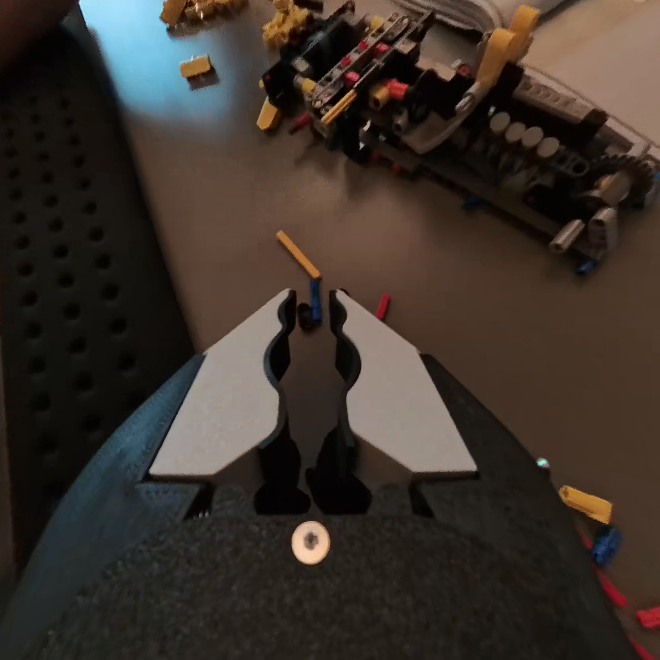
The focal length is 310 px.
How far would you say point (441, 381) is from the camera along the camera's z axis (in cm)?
8.7

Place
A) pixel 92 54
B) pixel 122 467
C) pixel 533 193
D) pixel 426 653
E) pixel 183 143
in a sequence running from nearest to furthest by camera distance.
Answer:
1. pixel 426 653
2. pixel 122 467
3. pixel 533 193
4. pixel 183 143
5. pixel 92 54

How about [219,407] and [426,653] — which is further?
[219,407]

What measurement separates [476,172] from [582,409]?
131 millimetres

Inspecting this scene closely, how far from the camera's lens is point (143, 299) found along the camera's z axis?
166 millimetres

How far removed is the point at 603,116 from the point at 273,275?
0.17 metres

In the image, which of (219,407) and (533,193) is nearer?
(219,407)

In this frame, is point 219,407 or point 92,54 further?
point 92,54

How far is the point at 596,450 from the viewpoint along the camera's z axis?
0.457 feet

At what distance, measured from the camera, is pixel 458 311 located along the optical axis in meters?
0.17

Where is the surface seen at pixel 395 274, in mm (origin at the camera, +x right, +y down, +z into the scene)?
(35, -31, 175)

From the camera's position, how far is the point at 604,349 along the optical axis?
151 millimetres

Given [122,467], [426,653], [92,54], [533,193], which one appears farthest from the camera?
[92,54]

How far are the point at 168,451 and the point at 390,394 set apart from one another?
0.176 ft

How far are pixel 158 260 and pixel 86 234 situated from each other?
4.5 centimetres

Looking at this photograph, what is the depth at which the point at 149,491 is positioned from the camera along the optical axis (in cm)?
6.0

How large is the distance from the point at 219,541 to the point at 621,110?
0.913ft

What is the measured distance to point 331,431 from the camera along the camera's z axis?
0.15 metres

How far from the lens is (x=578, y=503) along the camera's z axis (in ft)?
0.42

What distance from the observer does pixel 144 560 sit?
4.7 cm

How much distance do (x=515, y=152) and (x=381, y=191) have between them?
0.228ft

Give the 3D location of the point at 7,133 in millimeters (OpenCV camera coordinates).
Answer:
(-238, -145, 219)

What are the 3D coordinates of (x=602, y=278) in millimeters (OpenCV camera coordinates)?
(134, -26, 162)
